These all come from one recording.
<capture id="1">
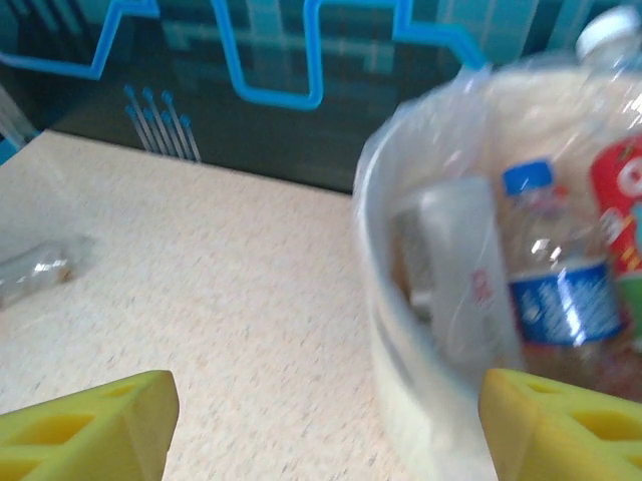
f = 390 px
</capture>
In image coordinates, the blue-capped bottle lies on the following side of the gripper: right.
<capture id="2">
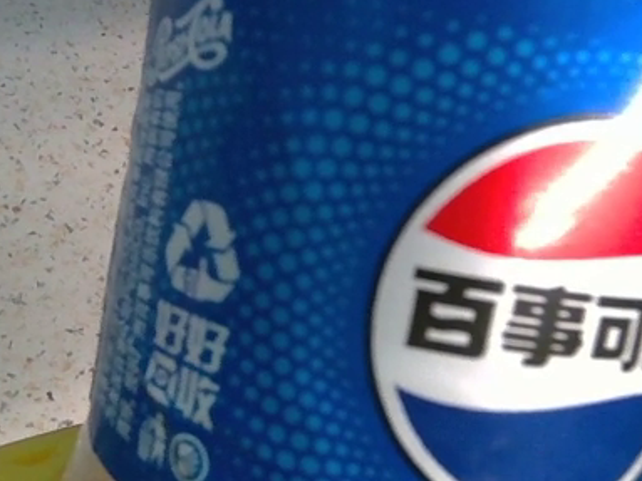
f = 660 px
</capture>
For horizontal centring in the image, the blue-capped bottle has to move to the left.
